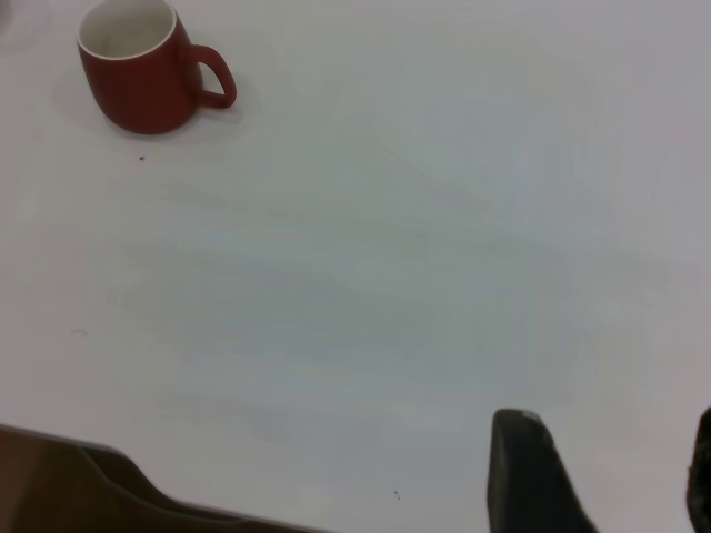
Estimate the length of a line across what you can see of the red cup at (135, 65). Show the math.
Physical span ≈ 9.0 cm
Opposite edges: (89, 84), (190, 44)
Apparent span = √((190 − 89)² + (84 − 44)²) = 109 px
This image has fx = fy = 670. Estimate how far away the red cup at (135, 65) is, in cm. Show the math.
Distance from the camera = focal length × physical span ÷ apparent span = 670 × 9.0 ÷ 109 = 55.3 cm
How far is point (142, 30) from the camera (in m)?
0.57
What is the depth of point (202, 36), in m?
0.66
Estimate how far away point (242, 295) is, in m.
0.52
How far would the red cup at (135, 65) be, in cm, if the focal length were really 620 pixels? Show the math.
Distance from the camera = focal length × physical span ÷ apparent span = 620 × 9.0 ÷ 109 = 51.2 cm
